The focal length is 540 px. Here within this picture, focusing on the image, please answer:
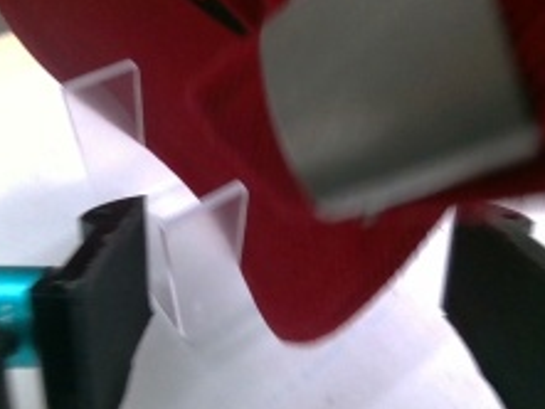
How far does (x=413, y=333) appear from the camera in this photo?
193 mm

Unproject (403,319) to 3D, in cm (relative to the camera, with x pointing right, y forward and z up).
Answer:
(4.7, 19.6, -4.2)

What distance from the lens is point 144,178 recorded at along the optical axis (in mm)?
229

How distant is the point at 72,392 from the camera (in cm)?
7.4

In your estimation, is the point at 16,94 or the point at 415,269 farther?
the point at 16,94

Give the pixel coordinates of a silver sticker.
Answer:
(395, 102)

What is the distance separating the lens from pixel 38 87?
10.37 inches

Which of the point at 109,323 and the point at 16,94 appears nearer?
the point at 109,323

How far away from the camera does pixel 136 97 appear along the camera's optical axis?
0.576 feet

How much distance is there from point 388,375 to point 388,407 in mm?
11

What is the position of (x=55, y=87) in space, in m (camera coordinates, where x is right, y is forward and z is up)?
(-0.109, 0.264, 0.059)

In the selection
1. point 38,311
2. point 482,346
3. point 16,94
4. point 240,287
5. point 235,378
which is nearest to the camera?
point 38,311

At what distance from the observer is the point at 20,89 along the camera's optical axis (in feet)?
0.859

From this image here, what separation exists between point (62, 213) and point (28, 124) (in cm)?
5.9

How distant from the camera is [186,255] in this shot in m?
0.146

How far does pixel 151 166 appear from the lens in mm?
234

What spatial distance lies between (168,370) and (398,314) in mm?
85

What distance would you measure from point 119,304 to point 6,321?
1.7 cm
